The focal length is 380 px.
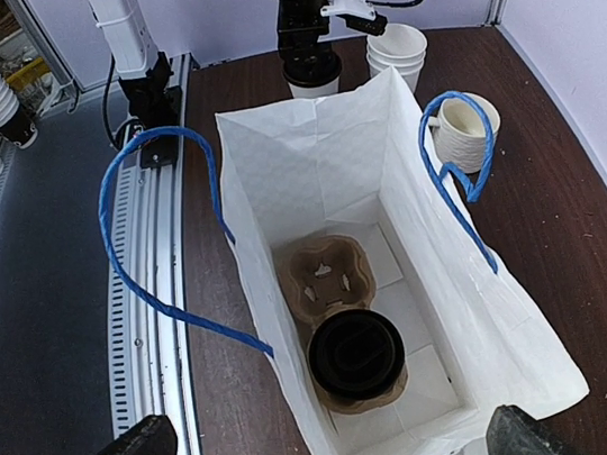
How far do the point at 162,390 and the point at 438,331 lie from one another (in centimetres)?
36.3

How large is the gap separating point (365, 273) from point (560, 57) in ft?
1.950

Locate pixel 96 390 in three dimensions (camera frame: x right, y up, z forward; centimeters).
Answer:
(-29.9, -22.9, 45.6)

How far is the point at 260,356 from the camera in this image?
1.517 ft

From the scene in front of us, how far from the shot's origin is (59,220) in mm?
602

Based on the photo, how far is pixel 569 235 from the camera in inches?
18.89

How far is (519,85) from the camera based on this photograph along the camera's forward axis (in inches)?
24.77

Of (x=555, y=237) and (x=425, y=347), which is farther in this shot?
(x=555, y=237)

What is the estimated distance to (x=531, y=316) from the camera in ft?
0.649

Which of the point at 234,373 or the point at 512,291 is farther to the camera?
the point at 234,373

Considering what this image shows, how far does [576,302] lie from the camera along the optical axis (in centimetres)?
43.3

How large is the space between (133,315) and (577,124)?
834 mm

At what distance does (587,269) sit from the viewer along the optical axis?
17.78 inches

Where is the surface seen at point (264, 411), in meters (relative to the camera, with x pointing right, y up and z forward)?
(-0.050, -0.225, 0.429)

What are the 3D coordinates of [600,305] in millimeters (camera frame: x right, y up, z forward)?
(427, -111, 424)

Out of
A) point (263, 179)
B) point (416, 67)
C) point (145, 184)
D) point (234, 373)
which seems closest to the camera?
point (263, 179)

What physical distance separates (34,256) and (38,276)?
0.046 m

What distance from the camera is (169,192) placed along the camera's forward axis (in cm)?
59.7

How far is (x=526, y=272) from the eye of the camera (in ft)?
1.527

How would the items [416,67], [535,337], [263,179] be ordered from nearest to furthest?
[535,337] → [263,179] → [416,67]

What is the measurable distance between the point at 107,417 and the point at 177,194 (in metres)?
0.356

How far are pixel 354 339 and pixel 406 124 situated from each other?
0.198 meters

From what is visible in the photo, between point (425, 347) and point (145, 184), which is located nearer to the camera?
point (425, 347)
